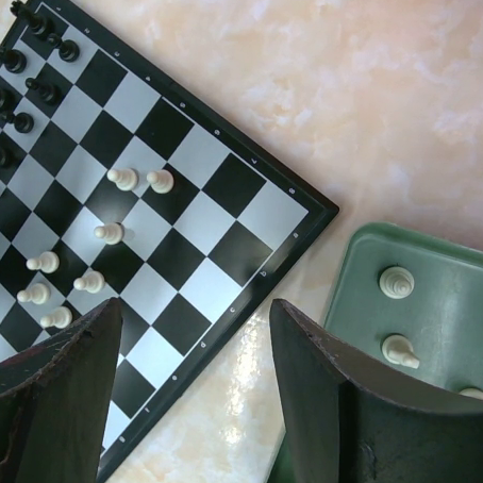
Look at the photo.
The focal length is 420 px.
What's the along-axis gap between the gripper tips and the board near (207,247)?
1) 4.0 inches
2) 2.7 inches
1)
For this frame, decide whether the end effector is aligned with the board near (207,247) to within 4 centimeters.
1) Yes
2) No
2)
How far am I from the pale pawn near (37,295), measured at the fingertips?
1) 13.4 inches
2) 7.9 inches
2)
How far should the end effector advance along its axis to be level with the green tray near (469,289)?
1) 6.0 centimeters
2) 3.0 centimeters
1)
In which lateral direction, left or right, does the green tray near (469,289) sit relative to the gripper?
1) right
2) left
1)
